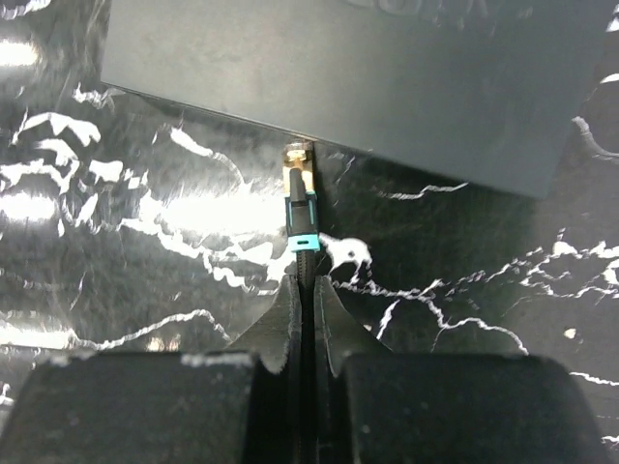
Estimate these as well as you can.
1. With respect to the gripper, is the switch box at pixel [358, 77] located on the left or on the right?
right
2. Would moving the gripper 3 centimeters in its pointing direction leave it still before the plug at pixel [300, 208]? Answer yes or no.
No.
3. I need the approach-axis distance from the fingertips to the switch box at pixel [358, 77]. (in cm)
3.8
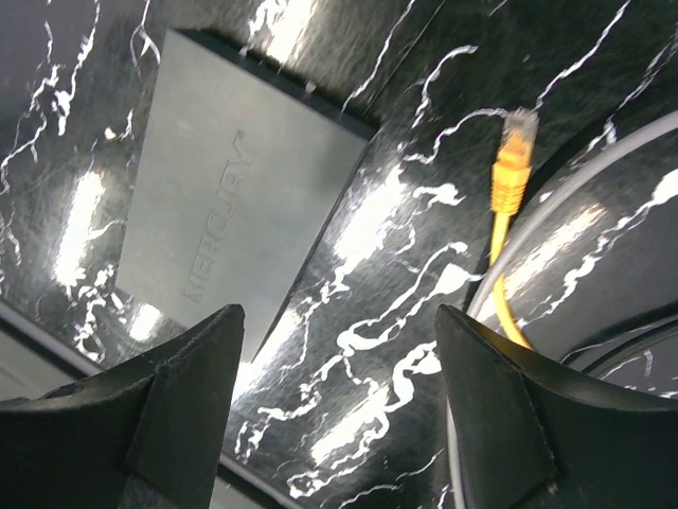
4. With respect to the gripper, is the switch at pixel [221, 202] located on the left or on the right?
left
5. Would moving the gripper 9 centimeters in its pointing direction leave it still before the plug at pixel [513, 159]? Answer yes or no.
No.
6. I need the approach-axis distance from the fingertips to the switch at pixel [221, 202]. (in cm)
7.5
